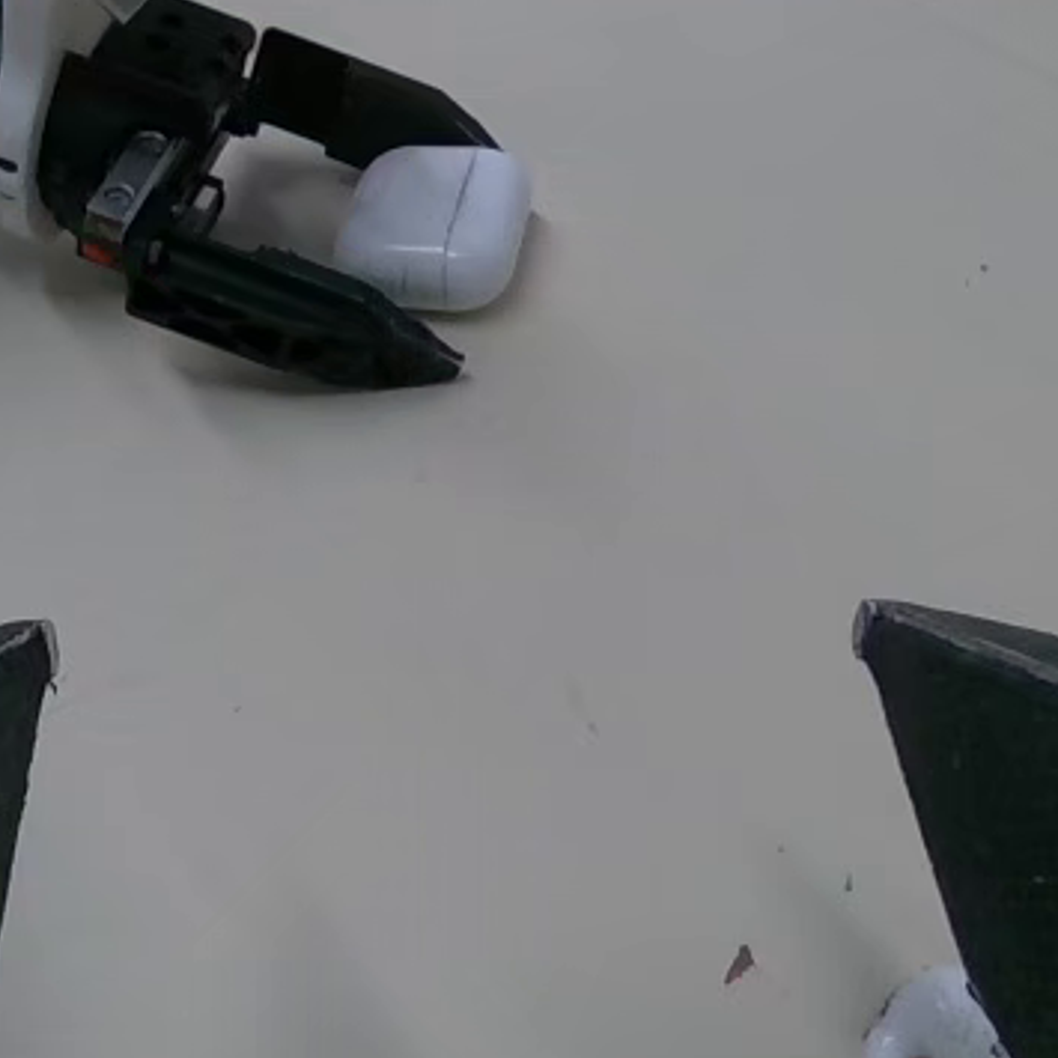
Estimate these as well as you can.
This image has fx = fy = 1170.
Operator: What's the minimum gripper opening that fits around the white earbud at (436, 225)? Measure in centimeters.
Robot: 4.1cm
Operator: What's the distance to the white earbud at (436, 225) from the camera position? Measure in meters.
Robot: 0.277m
